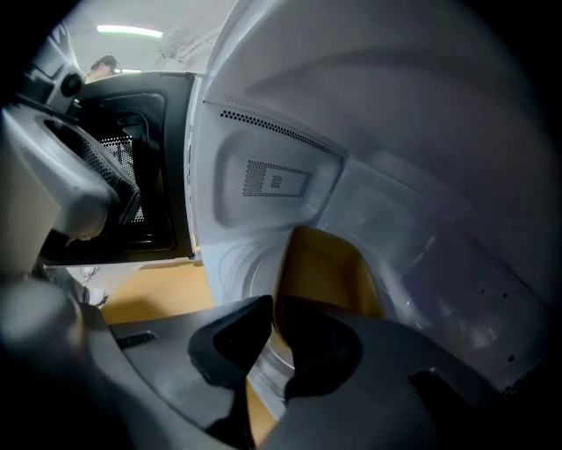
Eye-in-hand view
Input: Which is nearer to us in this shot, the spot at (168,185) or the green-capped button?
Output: I can't tell, because I don't see any green-capped button.
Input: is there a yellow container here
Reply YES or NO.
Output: YES
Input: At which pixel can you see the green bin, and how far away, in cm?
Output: There isn't a green bin in this view.
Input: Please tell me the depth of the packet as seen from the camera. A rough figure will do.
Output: The camera can't see the packet from here.
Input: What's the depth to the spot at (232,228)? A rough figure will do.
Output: 19 centimetres
